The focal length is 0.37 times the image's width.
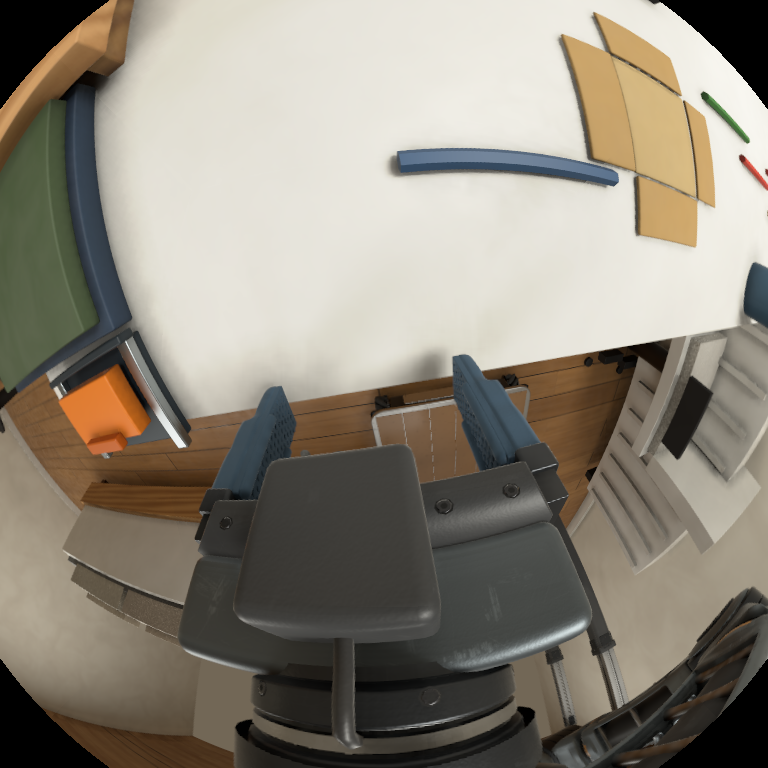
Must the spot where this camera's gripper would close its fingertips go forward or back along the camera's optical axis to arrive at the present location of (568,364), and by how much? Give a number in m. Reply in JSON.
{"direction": "forward", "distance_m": 0.872}

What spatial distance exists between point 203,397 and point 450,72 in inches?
10.20

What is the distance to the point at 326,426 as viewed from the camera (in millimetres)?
1118

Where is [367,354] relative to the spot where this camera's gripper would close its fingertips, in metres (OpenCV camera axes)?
(-0.002, -0.022, 0.011)

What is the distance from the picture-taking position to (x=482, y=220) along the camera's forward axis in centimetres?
13.0

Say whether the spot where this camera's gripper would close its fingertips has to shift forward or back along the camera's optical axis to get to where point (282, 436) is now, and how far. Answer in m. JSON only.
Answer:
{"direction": "back", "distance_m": 0.018}

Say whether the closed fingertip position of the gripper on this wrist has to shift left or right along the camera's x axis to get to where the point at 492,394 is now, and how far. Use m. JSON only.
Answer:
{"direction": "right", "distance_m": 0.054}

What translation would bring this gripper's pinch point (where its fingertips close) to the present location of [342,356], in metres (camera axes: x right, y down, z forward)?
(-0.017, -0.021, 0.011)

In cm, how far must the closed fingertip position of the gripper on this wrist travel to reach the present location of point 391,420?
79.2

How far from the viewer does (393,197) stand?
0.402ft

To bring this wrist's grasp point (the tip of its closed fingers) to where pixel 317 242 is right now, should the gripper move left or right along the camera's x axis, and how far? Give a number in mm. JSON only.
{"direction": "left", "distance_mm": 26}

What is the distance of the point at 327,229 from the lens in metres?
0.129

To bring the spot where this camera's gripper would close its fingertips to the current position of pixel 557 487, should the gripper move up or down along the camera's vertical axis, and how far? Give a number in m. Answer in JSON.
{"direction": "down", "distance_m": 0.027}

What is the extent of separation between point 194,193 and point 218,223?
0.086 feet

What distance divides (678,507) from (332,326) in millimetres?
1078

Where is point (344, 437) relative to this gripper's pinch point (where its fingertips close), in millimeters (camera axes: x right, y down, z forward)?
(-155, 217, 996)

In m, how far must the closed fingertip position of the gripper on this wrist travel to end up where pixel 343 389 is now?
0.029

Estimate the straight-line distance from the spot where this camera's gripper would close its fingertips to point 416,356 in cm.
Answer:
3.8

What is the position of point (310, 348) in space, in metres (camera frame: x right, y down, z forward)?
(-0.044, -0.021, 0.165)

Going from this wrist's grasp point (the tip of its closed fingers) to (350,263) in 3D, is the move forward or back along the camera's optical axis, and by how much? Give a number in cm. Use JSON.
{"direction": "back", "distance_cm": 1.8}
